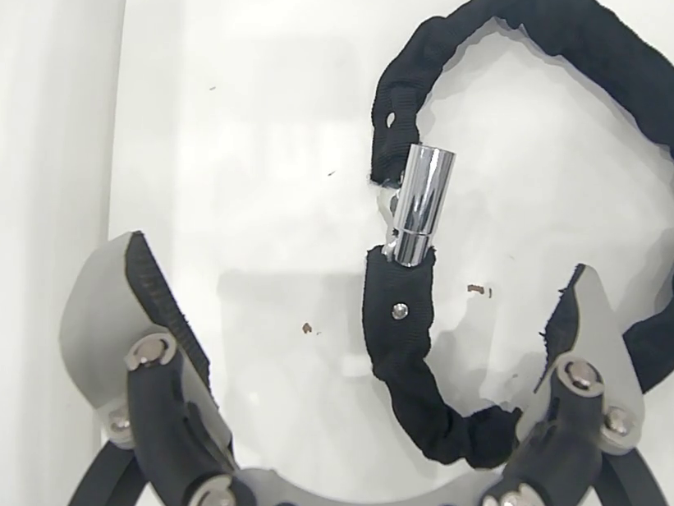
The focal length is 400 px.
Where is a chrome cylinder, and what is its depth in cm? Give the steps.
Position in the image: (423, 190)
Opposite edges: (401, 264), (432, 147)
Size in pixels = sqrt((432 - 401)^2 + (264 - 147)^2) = 121 px
Real size: about 4.8 cm
Depth = focal length * real size / size in pixels = 400 * 4.8 / 121 = 15.9 cm
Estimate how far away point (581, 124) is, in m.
0.198
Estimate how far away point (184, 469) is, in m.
0.064
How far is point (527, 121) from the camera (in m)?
0.198
